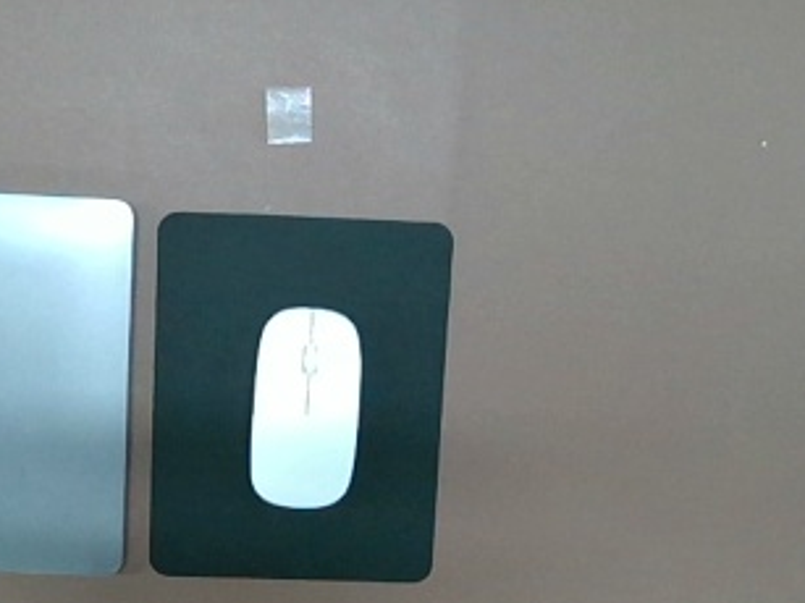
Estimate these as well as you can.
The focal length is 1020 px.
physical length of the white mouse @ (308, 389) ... 4.5 in
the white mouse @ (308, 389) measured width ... 2.3 in
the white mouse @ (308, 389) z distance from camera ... 22.5 in
